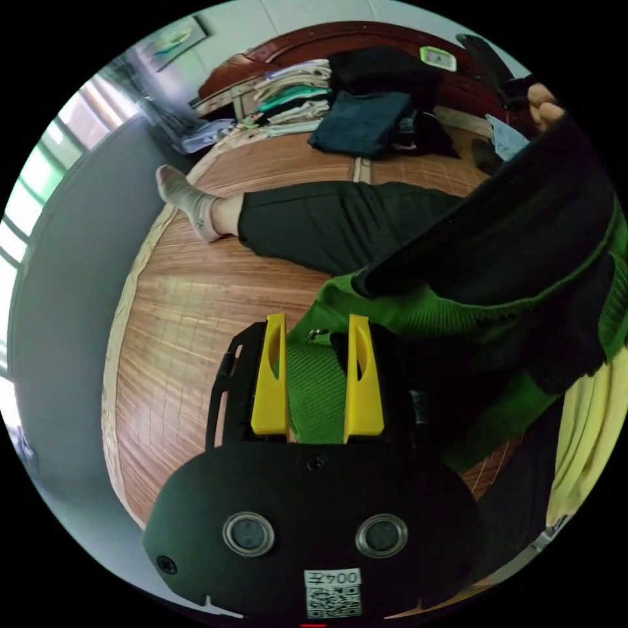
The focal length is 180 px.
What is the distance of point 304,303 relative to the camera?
0.27 metres

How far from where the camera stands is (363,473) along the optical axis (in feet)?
0.14

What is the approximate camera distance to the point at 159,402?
0.28 m
